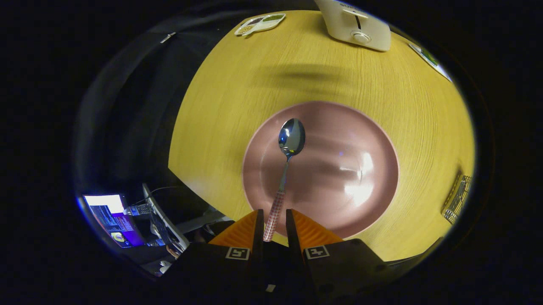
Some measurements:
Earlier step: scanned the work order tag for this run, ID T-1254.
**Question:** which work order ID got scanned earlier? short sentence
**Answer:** The scanned work order ID was T-1254.

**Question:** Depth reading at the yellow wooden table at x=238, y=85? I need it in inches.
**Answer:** 9.6 in

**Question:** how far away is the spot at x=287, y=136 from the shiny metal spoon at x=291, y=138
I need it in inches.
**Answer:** 0.2 in

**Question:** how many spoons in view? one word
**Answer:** One

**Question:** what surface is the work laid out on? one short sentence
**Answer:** It's a light yellowish wood-grain tabletop.

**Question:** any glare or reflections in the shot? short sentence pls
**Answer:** Yes, there are bright reflections on the shiny pink dish.

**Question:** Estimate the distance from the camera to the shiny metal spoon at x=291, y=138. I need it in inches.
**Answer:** 7.3 in

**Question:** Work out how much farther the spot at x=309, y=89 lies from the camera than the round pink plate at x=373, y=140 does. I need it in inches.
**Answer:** 1.8 in

